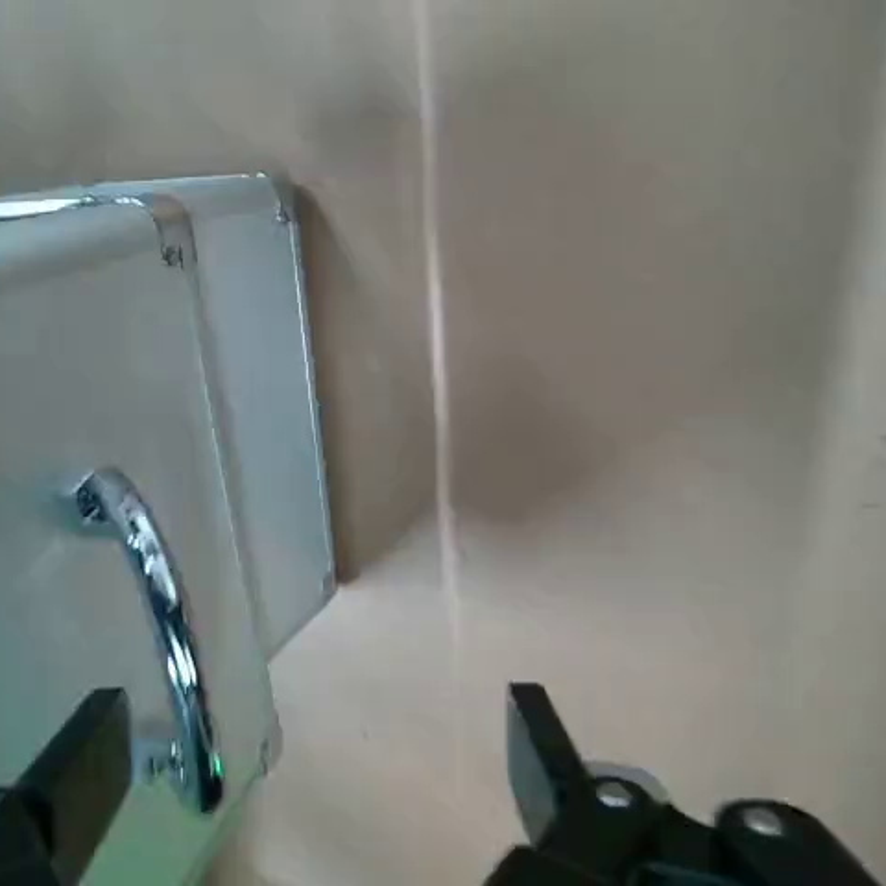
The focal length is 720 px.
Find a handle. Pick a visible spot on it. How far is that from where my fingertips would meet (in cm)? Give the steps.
Where the fingertips would meet: at (323, 696), depth ~ 15.6 cm
Handle: at (107, 502), depth ~ 24.5 cm
Ahead = object depth - fingertip depth = 24.5 - 15.6 = 8.9 cm
Right of the fingertips ~ -7.9 cm
Down from the fingertips ~ -3.5 cm
Distance = sqrt(ahead**2 + right**2 + down**2) = sqrt(8.9**2 + (-7.9)**2 + (-3.5)**2) = 12.4 cm
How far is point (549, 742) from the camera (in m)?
0.115
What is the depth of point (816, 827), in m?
0.092
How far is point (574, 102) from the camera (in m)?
0.275
